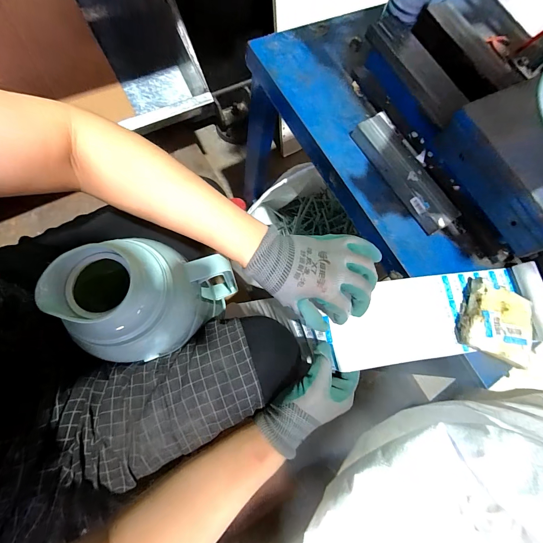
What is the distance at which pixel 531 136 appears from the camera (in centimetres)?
36.9

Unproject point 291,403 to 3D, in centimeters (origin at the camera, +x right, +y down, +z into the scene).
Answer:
(2.4, 15.6, 34.0)

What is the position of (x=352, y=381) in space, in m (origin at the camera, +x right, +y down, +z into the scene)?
(0.102, 0.139, 0.362)

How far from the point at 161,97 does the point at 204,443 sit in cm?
96.9

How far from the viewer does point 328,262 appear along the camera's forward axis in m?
0.321

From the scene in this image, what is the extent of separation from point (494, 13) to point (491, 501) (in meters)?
0.925

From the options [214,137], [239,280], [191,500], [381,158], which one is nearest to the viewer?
[191,500]

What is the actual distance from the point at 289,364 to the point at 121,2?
128.0cm

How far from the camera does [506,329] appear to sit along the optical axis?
0.376 m

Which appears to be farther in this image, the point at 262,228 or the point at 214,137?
the point at 214,137

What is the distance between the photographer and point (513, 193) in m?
0.355

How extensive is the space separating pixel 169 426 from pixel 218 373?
83mm

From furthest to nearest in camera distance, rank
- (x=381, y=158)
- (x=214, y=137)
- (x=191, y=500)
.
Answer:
(x=214, y=137) → (x=381, y=158) → (x=191, y=500)

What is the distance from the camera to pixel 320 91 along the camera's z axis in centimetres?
48.9

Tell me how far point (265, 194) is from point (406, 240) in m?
0.326

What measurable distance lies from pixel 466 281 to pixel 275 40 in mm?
512

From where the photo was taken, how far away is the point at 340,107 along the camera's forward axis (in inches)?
18.91

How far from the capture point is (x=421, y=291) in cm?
40.8

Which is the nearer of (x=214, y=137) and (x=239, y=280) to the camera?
(x=239, y=280)

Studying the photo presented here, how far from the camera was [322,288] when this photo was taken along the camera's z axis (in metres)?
0.308

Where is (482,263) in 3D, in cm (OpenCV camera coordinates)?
(32.1, -1.2, 43.5)

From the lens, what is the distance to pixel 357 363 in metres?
0.371

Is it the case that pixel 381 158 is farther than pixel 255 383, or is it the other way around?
pixel 381 158
